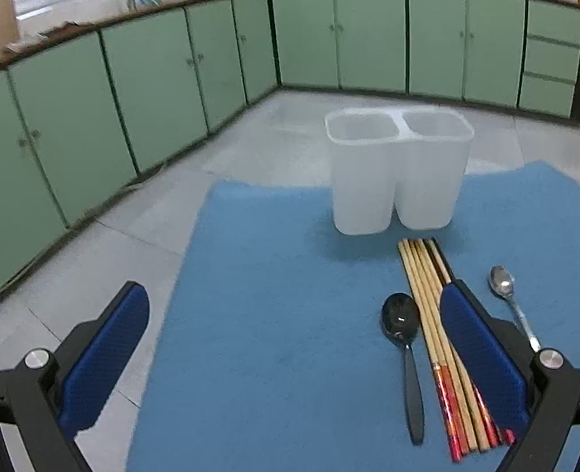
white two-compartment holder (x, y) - x=400, y=171
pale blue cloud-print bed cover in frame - false
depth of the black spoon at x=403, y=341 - 28.0 cm
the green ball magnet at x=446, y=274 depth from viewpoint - no green ball magnet in view
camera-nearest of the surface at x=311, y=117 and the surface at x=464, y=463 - the surface at x=464, y=463
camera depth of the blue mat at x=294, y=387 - 26.9 cm
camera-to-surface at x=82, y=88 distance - 111.4 cm
